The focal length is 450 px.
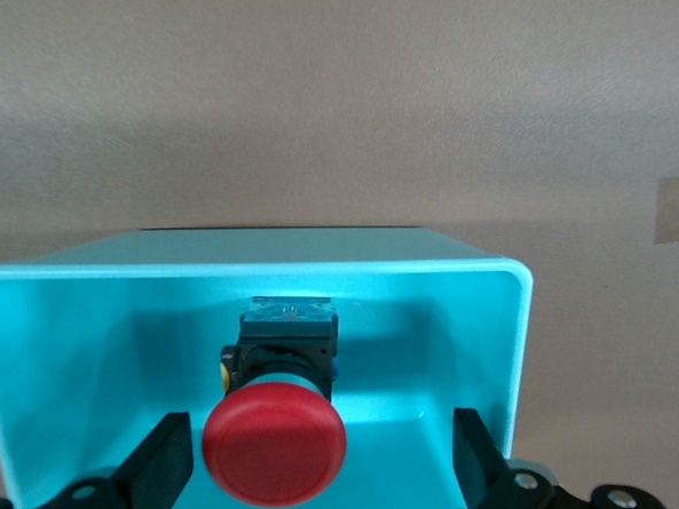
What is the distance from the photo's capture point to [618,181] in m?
0.185

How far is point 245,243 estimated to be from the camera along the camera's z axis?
0.150 meters

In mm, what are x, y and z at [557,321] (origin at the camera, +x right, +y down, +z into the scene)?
(101, 31, 202)

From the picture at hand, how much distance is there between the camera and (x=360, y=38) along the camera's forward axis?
0.165 metres

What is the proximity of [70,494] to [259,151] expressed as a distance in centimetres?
12.3

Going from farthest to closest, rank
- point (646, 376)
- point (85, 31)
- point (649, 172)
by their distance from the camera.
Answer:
point (646, 376), point (649, 172), point (85, 31)

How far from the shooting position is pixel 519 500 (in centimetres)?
9.7

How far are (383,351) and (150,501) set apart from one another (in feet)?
0.356

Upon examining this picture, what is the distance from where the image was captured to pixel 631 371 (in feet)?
0.693

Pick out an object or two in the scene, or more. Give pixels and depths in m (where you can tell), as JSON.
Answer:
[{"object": "cyan bin", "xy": [258, 281]}, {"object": "red button", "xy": [274, 442], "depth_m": 0.114}]

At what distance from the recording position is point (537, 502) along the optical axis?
0.315 feet

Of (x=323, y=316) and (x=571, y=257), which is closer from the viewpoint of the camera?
(x=323, y=316)

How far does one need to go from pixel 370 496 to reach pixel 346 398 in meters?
0.044

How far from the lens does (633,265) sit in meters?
0.196

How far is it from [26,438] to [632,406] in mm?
254

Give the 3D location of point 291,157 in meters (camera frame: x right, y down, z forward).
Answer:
(-0.019, -0.038, 0.176)

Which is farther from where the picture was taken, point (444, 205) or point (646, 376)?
point (646, 376)

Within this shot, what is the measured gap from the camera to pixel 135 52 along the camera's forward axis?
6.41 inches
